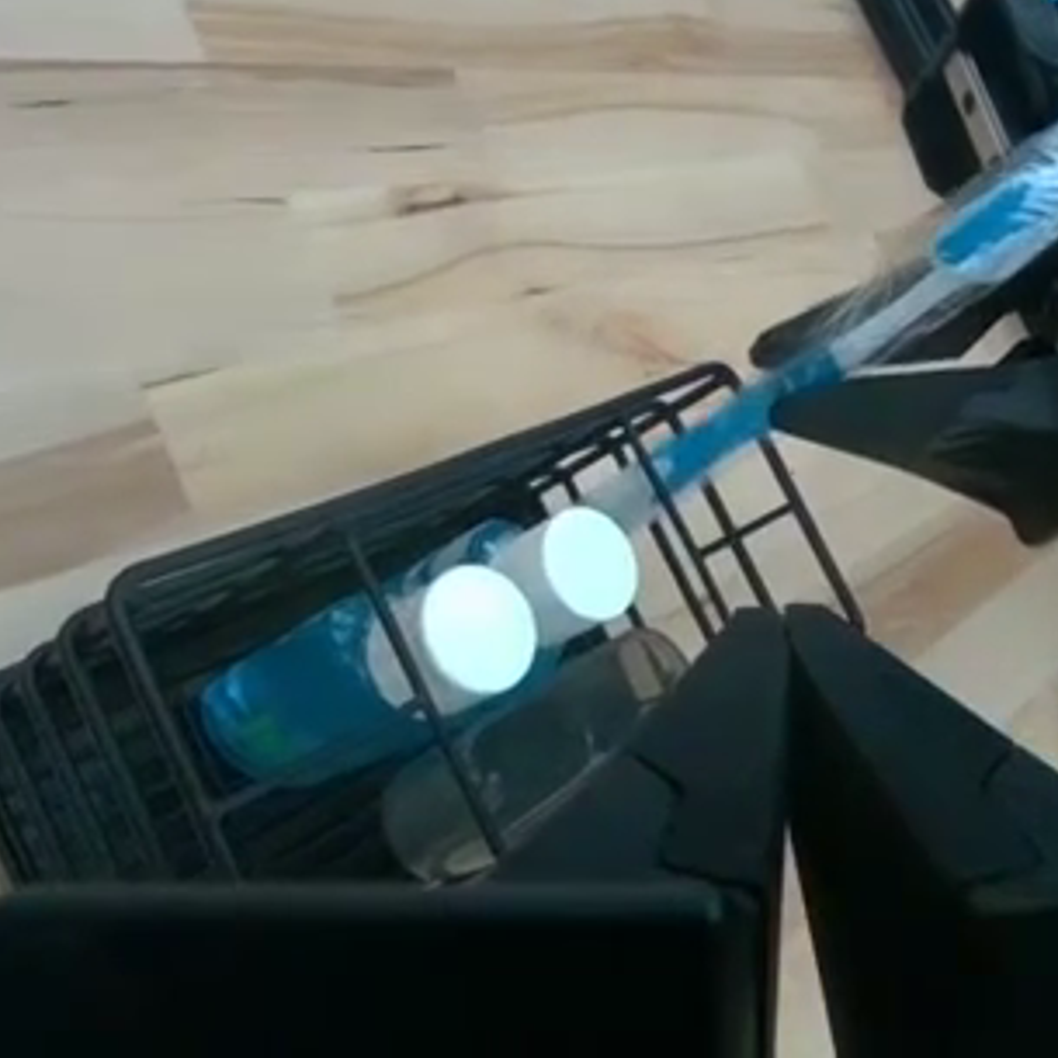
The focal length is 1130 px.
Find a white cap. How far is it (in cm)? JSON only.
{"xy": [567, 560], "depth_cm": 21.0}
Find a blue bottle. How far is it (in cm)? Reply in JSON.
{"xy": [306, 723], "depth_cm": 21.7}
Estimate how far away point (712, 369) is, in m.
0.26
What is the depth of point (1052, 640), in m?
0.51
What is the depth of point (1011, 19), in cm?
26.6
